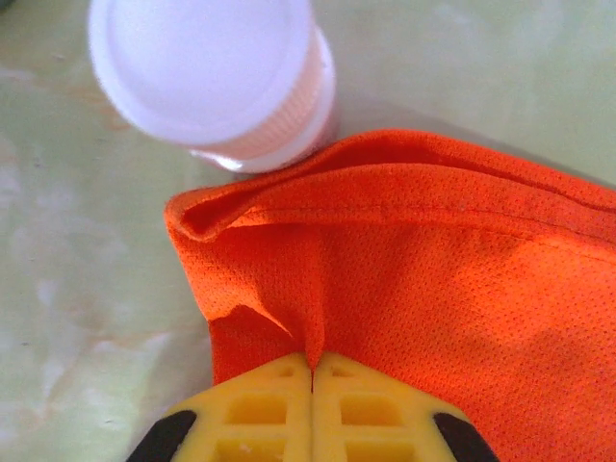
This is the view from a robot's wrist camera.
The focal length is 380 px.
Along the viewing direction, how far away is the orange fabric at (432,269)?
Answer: Roughly 3.5 inches.
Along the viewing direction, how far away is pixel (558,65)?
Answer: Roughly 3.3 inches.
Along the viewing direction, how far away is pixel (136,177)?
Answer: Roughly 3.7 inches.
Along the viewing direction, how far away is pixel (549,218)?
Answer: Roughly 3.3 inches.
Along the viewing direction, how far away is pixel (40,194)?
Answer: Roughly 3.8 inches.
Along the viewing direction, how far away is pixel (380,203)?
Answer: Roughly 3.3 inches.
